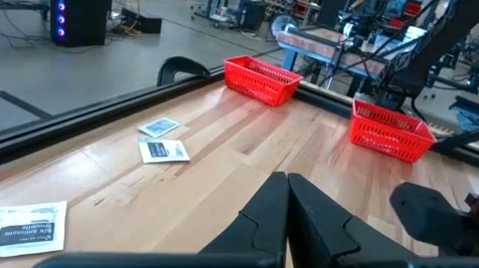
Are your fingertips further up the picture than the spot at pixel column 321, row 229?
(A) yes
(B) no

A

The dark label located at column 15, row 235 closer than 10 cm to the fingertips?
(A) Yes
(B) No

B

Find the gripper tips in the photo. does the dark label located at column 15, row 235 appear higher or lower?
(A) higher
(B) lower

B

